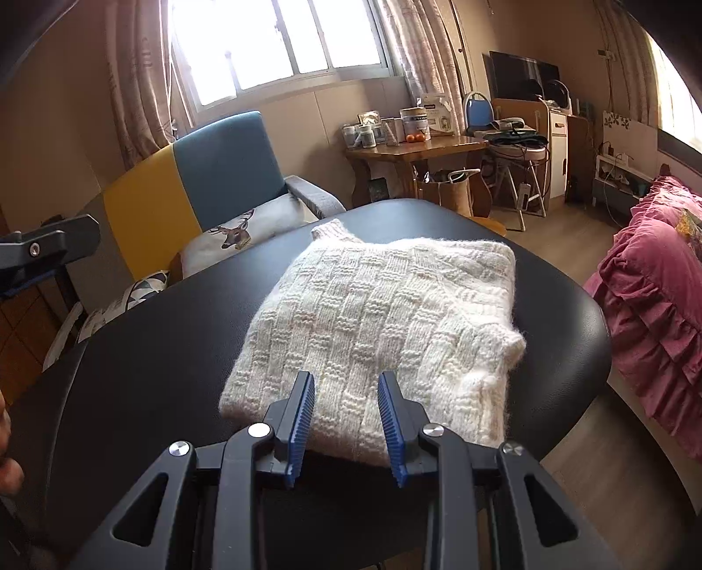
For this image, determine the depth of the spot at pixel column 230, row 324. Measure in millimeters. 361 millimeters.
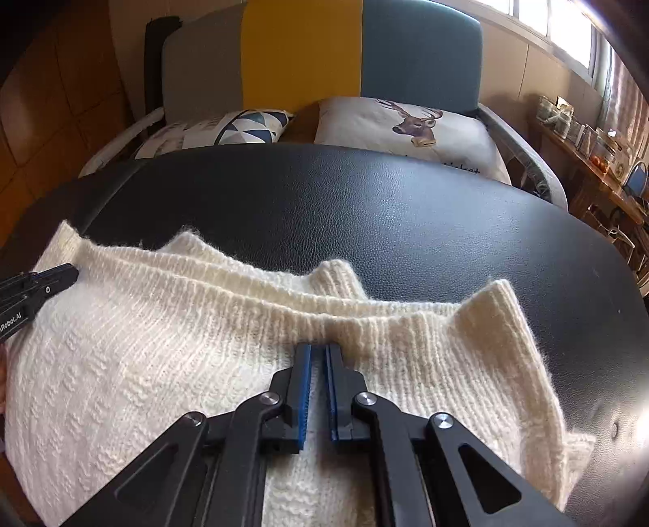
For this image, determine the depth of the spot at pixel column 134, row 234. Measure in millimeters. 207 millimeters.
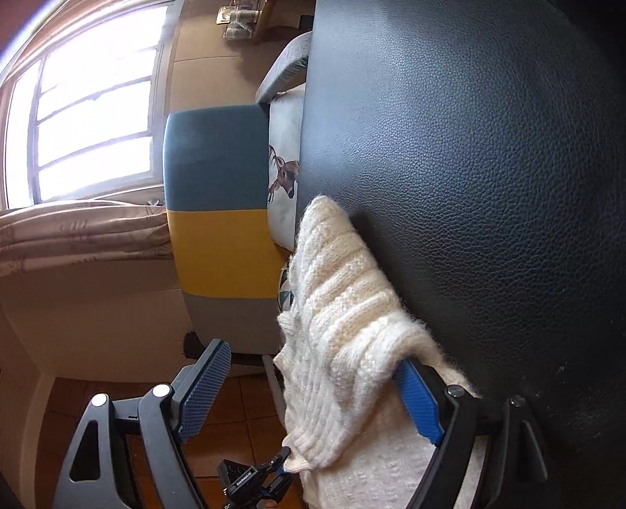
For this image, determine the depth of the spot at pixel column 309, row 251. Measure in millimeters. 158 millimeters.
